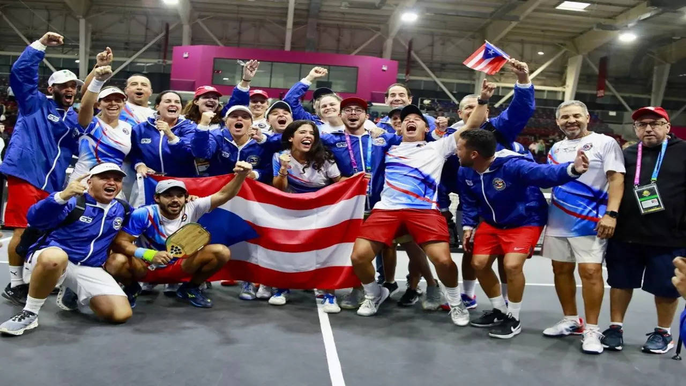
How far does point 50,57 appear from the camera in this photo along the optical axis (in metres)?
22.2

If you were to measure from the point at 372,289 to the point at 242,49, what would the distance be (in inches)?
676

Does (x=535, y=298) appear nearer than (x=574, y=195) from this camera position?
No

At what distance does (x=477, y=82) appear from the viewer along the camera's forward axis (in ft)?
73.3

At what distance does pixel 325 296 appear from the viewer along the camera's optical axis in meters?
4.70

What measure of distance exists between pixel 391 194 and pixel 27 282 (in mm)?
3011

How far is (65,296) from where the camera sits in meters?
4.12

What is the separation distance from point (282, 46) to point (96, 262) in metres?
20.5

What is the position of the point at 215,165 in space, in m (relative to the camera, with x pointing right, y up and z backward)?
(-1.21, 0.26, -5.04)

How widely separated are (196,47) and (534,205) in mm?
18192

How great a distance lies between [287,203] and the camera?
4.82m

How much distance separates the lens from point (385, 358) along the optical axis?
345 cm

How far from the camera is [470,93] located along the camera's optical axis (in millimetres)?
23391

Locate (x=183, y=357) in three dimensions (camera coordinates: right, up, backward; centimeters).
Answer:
(-99, -101, -327)

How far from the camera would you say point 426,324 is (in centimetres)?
432

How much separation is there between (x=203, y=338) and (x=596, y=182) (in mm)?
3141

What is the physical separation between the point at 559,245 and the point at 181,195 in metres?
3.05

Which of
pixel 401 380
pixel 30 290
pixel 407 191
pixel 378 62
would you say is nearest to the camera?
pixel 401 380

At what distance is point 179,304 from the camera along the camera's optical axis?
449 cm

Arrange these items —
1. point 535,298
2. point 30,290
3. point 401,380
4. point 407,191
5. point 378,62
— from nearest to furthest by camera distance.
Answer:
point 401,380 < point 30,290 < point 407,191 < point 535,298 < point 378,62

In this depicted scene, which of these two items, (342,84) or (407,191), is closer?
(407,191)

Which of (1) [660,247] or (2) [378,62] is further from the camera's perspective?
(2) [378,62]

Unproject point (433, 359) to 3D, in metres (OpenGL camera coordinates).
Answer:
(0.60, -1.10, -3.49)
